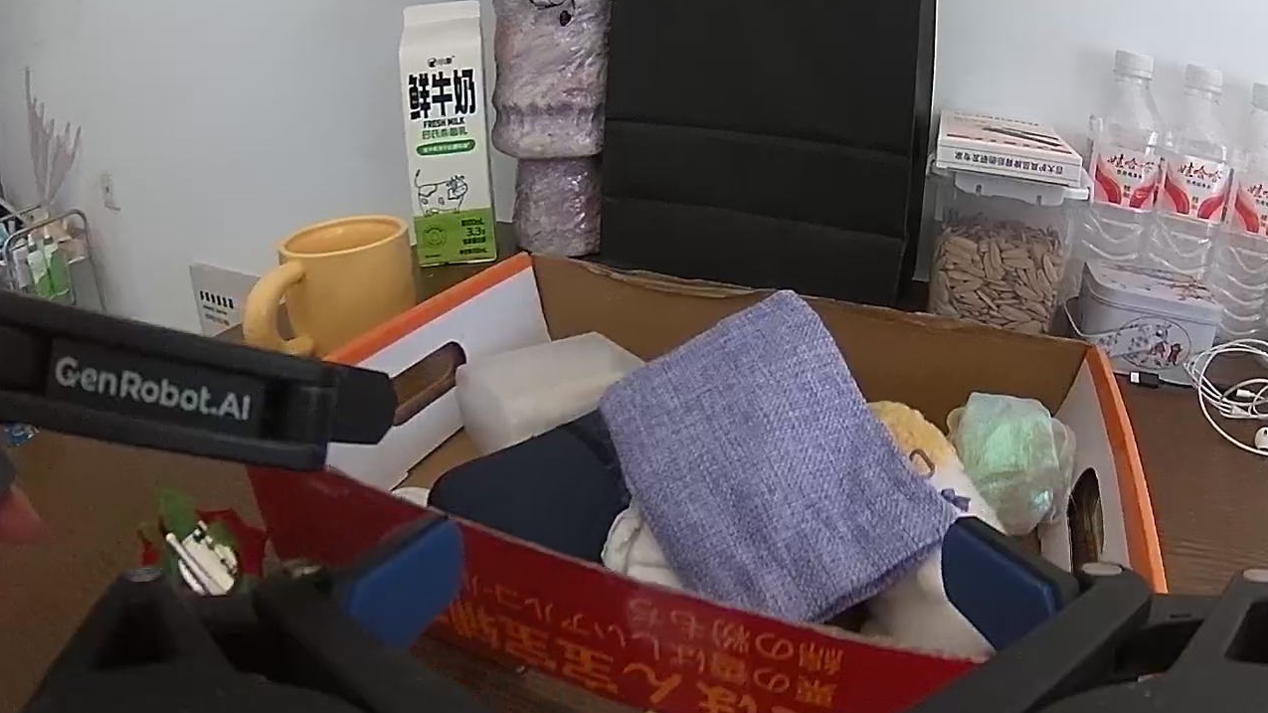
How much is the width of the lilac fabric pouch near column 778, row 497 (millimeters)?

The span of the lilac fabric pouch near column 778, row 497 from edge to edge is 93 mm.

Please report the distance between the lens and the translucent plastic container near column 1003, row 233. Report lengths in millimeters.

The range from the camera to the translucent plastic container near column 1003, row 233 is 496 mm.

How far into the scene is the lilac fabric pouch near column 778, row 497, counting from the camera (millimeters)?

The camera is separated from the lilac fabric pouch near column 778, row 497 by 250 mm.

